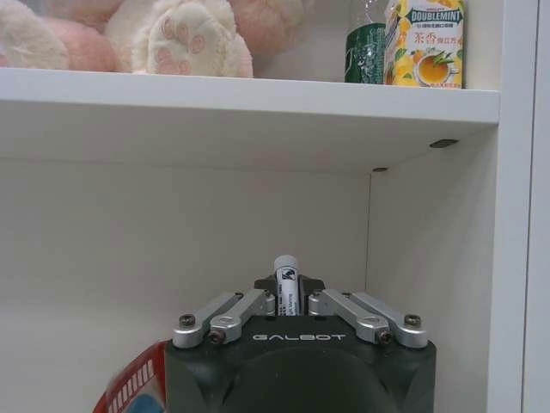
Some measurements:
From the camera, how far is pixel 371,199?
The depth is 407 millimetres.
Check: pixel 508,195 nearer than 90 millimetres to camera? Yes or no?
No.
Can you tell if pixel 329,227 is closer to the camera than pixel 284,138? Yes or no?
No.
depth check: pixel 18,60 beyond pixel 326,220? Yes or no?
No.
